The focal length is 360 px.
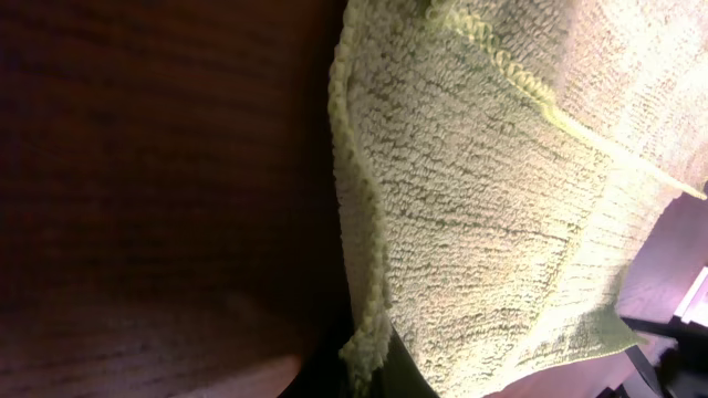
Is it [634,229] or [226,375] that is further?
[634,229]

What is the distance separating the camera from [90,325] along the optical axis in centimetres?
6.0

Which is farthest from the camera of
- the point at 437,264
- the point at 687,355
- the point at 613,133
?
the point at 687,355

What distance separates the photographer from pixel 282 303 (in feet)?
0.271

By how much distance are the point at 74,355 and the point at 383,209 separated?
2.55 inches

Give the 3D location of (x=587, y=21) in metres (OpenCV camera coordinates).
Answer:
(0.072, -0.055, 0.110)

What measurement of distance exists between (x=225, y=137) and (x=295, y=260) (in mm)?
32

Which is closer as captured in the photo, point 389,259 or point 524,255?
point 389,259

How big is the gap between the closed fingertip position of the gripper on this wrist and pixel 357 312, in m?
0.017

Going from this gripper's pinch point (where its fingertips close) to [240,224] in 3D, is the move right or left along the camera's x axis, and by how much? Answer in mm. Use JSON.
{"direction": "left", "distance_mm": 21}

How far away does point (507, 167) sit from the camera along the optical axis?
11.5 cm

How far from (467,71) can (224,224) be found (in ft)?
0.218

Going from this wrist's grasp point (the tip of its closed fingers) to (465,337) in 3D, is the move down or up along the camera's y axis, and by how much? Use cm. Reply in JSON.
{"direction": "down", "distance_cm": 2.0}

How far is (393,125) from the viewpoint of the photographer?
0.081 m

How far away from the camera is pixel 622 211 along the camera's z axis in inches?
7.84

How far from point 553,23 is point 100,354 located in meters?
0.132

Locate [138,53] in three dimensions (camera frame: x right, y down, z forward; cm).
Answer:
(-3.0, -2.0, 4.9)

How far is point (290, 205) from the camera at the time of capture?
7.3 cm

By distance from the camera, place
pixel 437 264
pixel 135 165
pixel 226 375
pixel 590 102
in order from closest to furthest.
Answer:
pixel 135 165 → pixel 226 375 → pixel 437 264 → pixel 590 102

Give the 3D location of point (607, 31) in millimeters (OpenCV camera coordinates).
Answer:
(85, -57, 120)

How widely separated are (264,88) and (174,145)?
1.7 centimetres

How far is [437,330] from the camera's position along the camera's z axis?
12.5 centimetres

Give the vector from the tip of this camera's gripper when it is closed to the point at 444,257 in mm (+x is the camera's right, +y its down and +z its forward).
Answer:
(28, -16, 17)

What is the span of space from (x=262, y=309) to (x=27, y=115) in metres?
0.053

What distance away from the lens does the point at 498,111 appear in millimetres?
101

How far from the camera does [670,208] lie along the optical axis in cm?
25.6

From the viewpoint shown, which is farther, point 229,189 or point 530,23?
point 530,23
